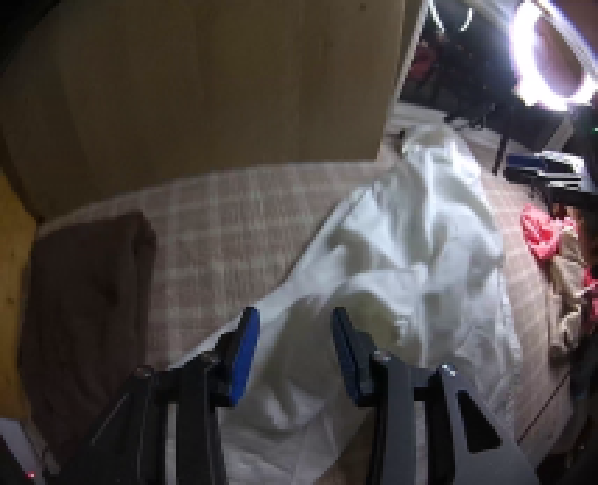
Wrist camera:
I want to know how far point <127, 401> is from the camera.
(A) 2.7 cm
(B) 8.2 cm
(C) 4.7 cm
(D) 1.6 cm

(C)

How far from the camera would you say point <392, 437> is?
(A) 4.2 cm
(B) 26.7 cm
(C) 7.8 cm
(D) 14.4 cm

(A)

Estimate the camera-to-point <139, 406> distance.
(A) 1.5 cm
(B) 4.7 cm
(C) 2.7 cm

(B)

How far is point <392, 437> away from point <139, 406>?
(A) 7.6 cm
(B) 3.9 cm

(A)

